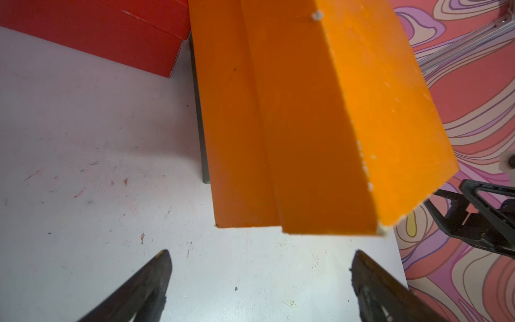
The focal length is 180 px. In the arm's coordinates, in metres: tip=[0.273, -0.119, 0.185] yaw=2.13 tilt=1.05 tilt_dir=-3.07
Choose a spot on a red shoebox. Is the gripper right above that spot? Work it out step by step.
Red shoebox: pixel (135, 32)
Going straight down, the gripper lands at: (169, 249)
Error right in the picture ≈ -0.091 m
Error up in the picture ≈ 0.211 m
Picture right, in the arm's axes = (cos(yaw), sin(yaw)) = (cos(2.13), sin(2.13)) = (-0.531, 0.848)
Picture up, in the arm's axes = (-sin(yaw), cos(yaw)) = (-0.848, -0.531)
Move = error right × picture right + error up × picture up = -0.091 × (-0.531, 0.848) + 0.211 × (-0.848, -0.531) = (-0.131, -0.189) m
Target = tip + move = (0.273, -0.119) + (-0.131, -0.189) = (0.142, -0.308) m
Length of the move = √((-0.131)² + (-0.189)²) = 0.230 m
Lined up (within 0.02 m)? 0.230 ≥ 0.02, so no
